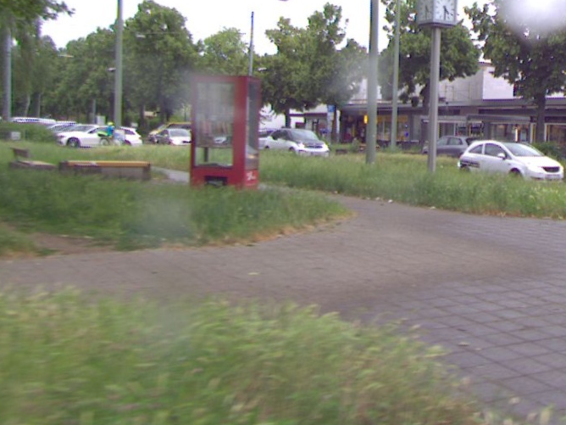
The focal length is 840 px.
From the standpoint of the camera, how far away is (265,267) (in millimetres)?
8730

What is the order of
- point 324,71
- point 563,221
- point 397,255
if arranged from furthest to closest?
point 324,71 > point 563,221 > point 397,255

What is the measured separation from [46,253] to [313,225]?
395 centimetres

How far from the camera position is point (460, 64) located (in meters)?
54.7

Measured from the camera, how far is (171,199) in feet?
40.2

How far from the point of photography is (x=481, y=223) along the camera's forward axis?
13.1 meters

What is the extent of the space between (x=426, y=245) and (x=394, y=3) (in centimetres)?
4707

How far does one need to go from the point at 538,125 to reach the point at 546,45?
201 inches

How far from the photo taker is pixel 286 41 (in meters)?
72.8

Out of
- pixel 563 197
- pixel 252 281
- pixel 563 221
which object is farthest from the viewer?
pixel 563 197

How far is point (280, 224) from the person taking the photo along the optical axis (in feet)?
37.2

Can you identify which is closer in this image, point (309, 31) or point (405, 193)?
point (405, 193)

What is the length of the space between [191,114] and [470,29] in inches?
1815

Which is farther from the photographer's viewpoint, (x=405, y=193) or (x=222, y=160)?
(x=405, y=193)

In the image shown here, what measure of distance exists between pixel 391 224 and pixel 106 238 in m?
4.27

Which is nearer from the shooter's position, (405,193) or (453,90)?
(405,193)

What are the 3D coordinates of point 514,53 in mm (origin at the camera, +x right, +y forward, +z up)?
(12449, 43789, 8269)

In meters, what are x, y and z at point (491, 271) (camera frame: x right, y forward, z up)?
(2.24, 8.87, -0.63)

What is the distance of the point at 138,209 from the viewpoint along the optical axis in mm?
11256

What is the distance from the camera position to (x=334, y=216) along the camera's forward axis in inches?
512

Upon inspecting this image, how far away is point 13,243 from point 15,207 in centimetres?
291

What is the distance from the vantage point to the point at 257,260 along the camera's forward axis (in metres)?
9.02

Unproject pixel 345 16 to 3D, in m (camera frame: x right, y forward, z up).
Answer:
(5.05, 67.29, 15.12)
